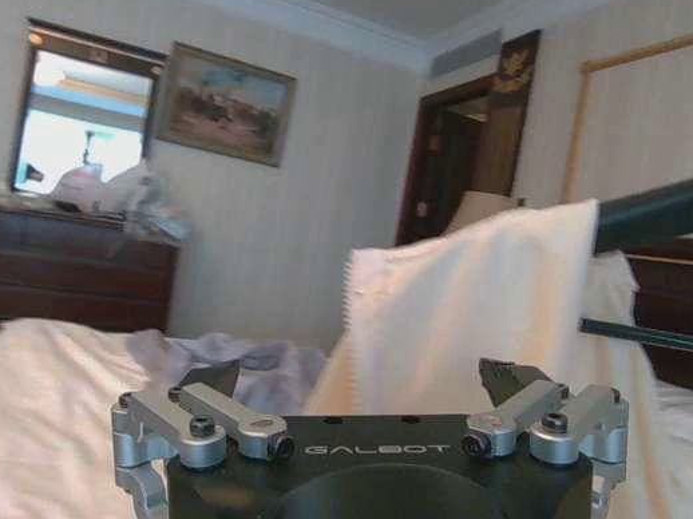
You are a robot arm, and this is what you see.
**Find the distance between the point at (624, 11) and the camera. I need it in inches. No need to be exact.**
Somewhere near 92 inches.

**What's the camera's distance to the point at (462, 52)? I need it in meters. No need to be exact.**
3.45 meters from the camera.

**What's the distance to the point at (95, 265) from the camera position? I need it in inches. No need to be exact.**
I'd say 105 inches.

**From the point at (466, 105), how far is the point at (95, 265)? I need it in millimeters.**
2501 millimeters or so.

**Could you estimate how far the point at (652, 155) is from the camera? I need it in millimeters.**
2120 millimeters or so.

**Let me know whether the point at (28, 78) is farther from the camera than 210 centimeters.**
yes

